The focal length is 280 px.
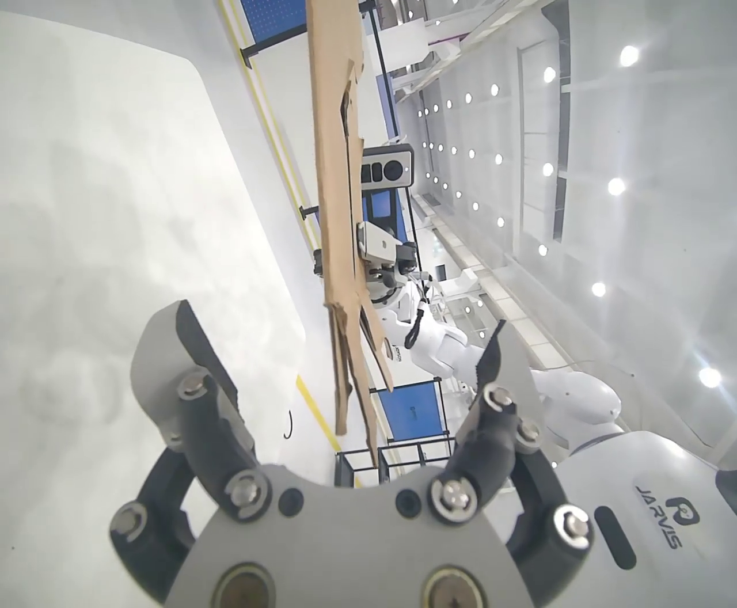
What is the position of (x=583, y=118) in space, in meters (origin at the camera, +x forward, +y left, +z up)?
(3.165, -2.869, 2.354)

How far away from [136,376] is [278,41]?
3216 millimetres

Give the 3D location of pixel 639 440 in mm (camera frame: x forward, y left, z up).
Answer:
(359, -411, -188)

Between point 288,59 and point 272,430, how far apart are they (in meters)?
3.071

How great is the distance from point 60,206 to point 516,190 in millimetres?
5834

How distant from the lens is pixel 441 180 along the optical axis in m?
6.262

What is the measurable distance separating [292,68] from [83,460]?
3.151m

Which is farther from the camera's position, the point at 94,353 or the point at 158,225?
the point at 158,225

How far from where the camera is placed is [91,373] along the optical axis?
0.679 feet

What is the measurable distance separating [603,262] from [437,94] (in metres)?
4.538

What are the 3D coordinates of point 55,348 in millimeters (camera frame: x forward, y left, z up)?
(184, 214, -28)

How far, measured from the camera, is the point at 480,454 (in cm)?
6.6

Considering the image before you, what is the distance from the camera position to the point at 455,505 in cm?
5.2

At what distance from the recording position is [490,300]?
5.811 metres

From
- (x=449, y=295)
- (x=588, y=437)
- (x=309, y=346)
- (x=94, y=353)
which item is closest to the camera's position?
(x=94, y=353)

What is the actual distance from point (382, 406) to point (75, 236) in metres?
4.486

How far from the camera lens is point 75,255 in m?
0.211

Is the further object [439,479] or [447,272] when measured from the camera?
[447,272]

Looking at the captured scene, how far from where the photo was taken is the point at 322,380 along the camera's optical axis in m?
2.571

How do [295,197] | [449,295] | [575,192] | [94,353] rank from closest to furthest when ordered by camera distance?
1. [94,353]
2. [295,197]
3. [575,192]
4. [449,295]

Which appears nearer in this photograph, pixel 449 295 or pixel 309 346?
pixel 309 346

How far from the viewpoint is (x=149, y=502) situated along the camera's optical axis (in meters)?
0.066

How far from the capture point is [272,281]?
1.927 ft
